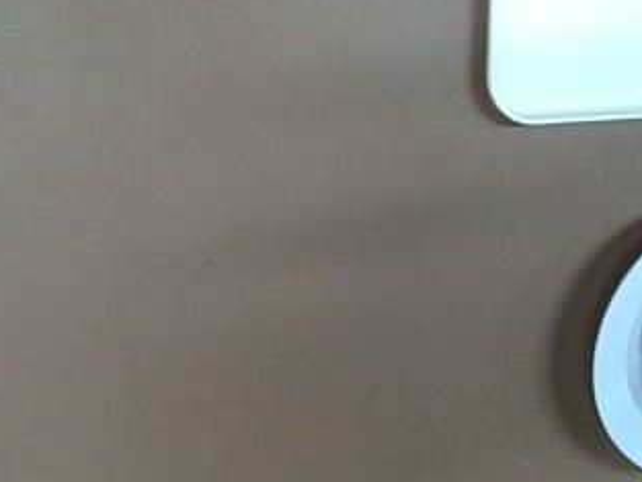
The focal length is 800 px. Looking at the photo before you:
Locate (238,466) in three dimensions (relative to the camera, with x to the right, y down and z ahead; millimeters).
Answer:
(-60, 162, 565)

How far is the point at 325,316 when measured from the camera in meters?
0.557

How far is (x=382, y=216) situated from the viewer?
55.1 centimetres

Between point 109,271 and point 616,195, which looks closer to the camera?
point 109,271

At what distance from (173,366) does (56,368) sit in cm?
7.8

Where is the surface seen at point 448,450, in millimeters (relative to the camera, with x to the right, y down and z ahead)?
(95, 158, 606)

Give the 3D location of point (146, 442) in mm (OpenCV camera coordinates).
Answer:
(-122, 140, 542)

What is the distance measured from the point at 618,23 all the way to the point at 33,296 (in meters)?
0.433

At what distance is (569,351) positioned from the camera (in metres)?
0.615

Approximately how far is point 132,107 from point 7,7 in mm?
93

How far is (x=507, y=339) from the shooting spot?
1.962ft

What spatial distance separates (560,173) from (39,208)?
358mm

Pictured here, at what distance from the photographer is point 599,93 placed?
22.40 inches

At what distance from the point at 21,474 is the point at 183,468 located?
0.111m

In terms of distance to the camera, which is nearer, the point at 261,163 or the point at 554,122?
the point at 261,163

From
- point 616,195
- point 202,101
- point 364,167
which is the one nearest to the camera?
point 202,101

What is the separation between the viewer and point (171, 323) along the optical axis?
529 mm

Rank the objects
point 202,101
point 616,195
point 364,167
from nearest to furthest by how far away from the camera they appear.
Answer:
point 202,101, point 364,167, point 616,195

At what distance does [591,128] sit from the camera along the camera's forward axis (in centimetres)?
57.7

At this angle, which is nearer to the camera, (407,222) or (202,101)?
(202,101)

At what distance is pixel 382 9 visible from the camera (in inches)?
20.46

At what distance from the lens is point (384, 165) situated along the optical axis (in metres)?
0.543

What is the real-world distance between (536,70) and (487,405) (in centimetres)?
24.5
